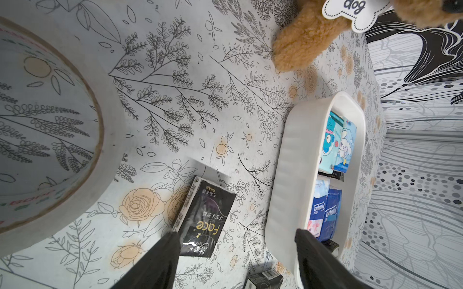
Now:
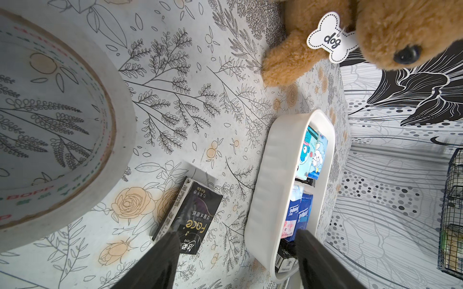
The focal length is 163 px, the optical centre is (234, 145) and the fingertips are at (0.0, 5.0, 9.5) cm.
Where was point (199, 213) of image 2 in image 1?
[210, 213]
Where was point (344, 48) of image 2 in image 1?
[371, 11]
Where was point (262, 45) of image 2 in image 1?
[272, 27]
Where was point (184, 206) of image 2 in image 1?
[193, 206]
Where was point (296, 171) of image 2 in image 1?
[320, 164]
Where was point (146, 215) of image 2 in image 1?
[156, 217]
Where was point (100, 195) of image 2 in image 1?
[92, 196]
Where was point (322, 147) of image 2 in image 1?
[350, 135]
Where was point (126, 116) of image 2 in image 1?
[114, 112]
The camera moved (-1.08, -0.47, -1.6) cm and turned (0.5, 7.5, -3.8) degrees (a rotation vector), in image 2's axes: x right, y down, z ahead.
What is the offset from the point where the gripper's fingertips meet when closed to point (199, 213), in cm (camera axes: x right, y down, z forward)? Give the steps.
In image 1: (210, 213)
Lens distortion: small
Without the rotation = (210, 213) rotated by (-0.5, -7.5, 3.8) degrees = (183, 214)
Shift in x = 183 - 199 = -16 px
Pixels from centre = 183 - 234 = -51 px
Depth = (focal length * move right - pixels from centre * move ahead) / shift = (163 * (-1.08) - (-51) * (-1.6)) / (-16) = (-176.04 - 81.6) / (-16) = -257.64 / (-16) = 16.1 cm
Right of the camera: about -3.4 cm
Down from the camera: about 6.3 cm
Offset = (right, down, depth) - fingertips = (-3.4, 6.3, 16.1) - (0.0, 5.0, 9.5) = (-3.4, 1.3, 6.6) cm
Between the fingers? no
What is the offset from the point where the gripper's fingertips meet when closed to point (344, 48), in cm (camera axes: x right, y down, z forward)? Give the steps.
In image 1: (371, 11)
Lens distortion: small
Without the rotation = (371, 11) rotated by (-0.5, -7.5, 3.8) degrees = (345, 34)
Shift in y = 34 - 48 = -14 px
Pixels from centre = 34 - 145 = -111 px
Depth = (focal length * move down - pixels from centre * move ahead) / shift = (163 * (-0.47) - (-111) * (-1.6)) / (-14) = (-76.61 - 177.6) / (-14) = -254.21 / (-14) = 18.2 cm
Right of the camera: about 12.4 cm
Down from the camera: about -10.2 cm
Offset = (right, down, depth) - fingertips = (12.4, -10.2, 18.2) - (0.0, 5.0, 9.5) = (12.4, -15.2, 8.7) cm
Between the fingers? no
